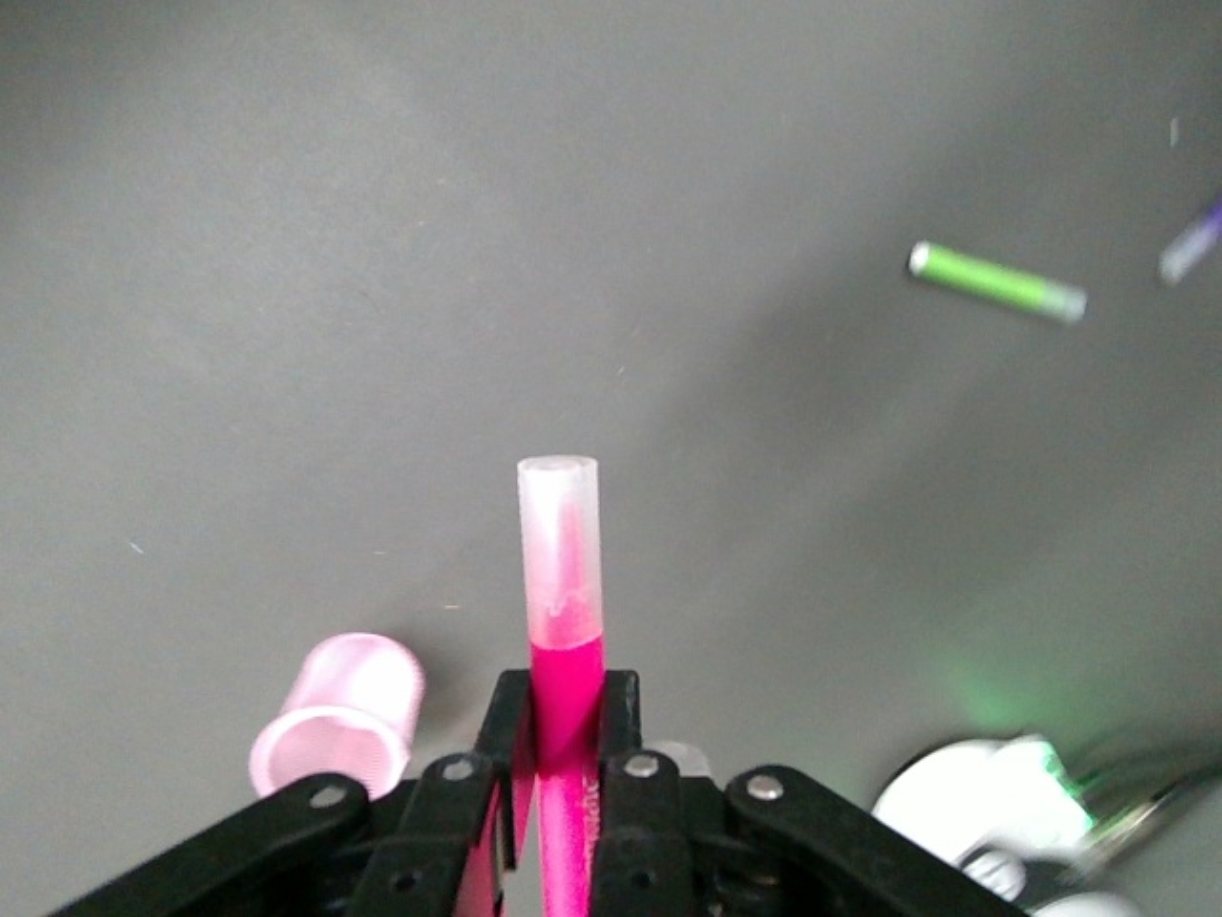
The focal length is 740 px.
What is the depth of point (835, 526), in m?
0.553
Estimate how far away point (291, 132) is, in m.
0.435
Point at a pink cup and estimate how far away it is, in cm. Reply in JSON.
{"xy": [325, 736], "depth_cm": 51.2}
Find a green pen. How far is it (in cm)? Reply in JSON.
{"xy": [1024, 291], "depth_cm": 50.3}
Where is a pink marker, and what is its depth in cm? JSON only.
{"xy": [558, 486], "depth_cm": 14.0}
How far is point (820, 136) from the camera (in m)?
0.469
